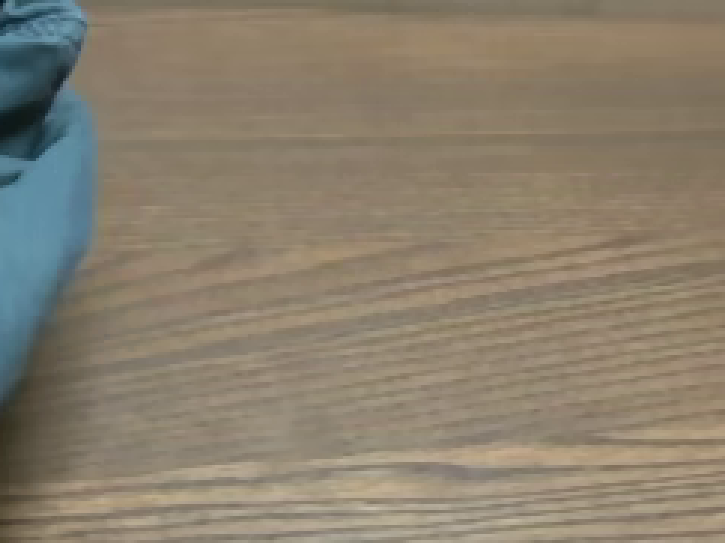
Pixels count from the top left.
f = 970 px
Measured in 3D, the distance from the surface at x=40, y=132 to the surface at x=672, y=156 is 36 centimetres.
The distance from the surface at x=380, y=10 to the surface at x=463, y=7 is 6 centimetres.
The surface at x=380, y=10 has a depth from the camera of 64 centimetres.
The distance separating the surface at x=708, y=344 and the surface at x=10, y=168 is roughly 28 centimetres.
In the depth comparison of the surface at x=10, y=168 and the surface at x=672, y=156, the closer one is the surface at x=10, y=168.
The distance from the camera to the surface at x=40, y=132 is 28 centimetres.
